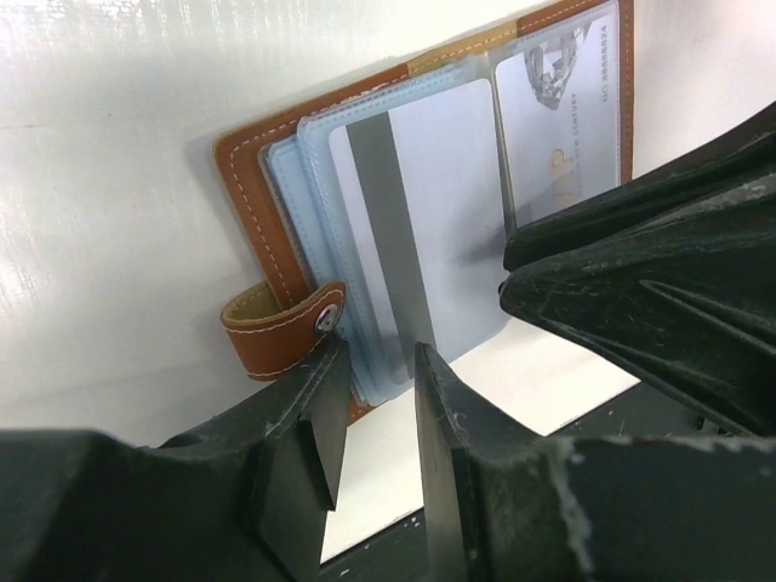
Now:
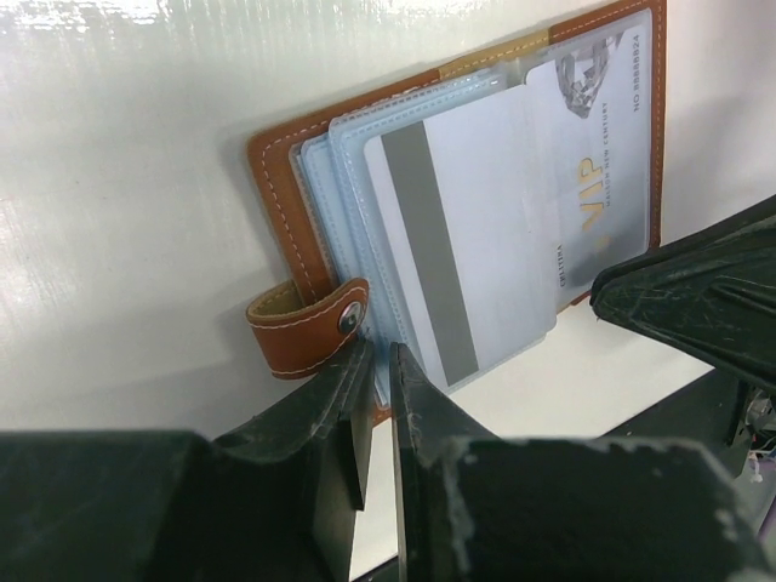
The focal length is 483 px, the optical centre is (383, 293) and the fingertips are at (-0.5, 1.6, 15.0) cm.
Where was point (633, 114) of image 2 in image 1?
[602, 104]
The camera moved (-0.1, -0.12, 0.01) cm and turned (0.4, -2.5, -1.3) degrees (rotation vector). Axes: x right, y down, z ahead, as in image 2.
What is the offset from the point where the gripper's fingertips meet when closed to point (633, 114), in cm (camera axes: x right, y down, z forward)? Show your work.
In image 1: (602, 104)
Lens distortion: small
Without the rotation = (602, 104) rotated by (-0.4, 2.5, 1.3) degrees = (632, 109)
Disparity in y = 109 − 114 = -5 px, too small to triangulate
Depth by eye ≈ 16.8 cm
Right of the camera ≈ 8.9 cm
Down from the camera ≈ -6.3 cm
Offset = (right, down, depth) − fingertips = (8.9, -6.3, 16.8) − (-0.5, 1.6, 15.0) = (9.4, -7.9, 1.8) cm
Between the fingers? no
